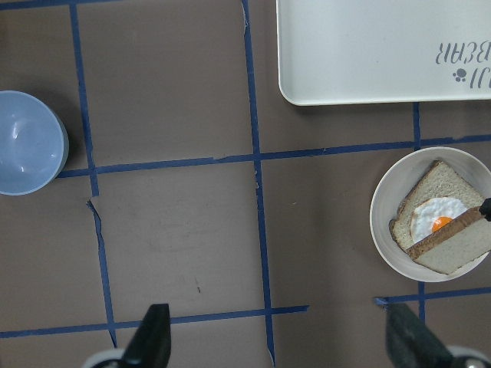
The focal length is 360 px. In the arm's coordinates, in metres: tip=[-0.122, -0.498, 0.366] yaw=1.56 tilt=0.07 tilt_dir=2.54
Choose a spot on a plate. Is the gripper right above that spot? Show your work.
Plate: pixel (408, 170)
Going straight down, the gripper lands at: (248, 211)
Gap right in the picture ≈ 0.236 m
Gap up in the picture ≈ 0.056 m
Picture right, in the arm's axes = (cos(yaw), sin(yaw)) = (cos(1.56), sin(1.56)) = (0.011, 1.000)
Picture up, in the arm's axes = (-sin(yaw), cos(yaw)) = (-1.000, 0.011)
Move = gap right * picture right + gap up * picture up = 0.236 * (0.011, 1.000) + 0.056 * (-1.000, 0.011) = (-0.053, 0.237) m
Goal = tip + move = (-0.122, -0.498) + (-0.053, 0.237) = (-0.175, -0.261) m
Distance to move = sqrt((-0.053)^2 + 0.237^2) = 0.243 m
Lined up (within 0.02 m)? 0.243 >= 0.02, so no
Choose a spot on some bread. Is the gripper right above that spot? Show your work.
Bread: pixel (462, 241)
Going straight down, the gripper lands at: (248, 211)
Gap right in the picture ≈ 0.290 m
Gap up in the picture ≈ -0.041 m
Picture right, in the arm's axes = (cos(yaw), sin(yaw)) = (cos(1.56), sin(1.56)) = (0.011, 1.000)
Picture up, in the arm's axes = (-sin(yaw), cos(yaw)) = (-1.000, 0.011)
Move = gap right * picture right + gap up * picture up = 0.290 * (0.011, 1.000) + (-0.041) * (-1.000, 0.011) = (0.044, 0.290) m
Goal = tip + move = (-0.122, -0.498) + (0.044, 0.290) = (-0.078, -0.208) m
Distance to move = sqrt(0.044^2 + 0.290^2) = 0.293 m
Lined up (within 0.02 m)? 0.293 >= 0.02, so no
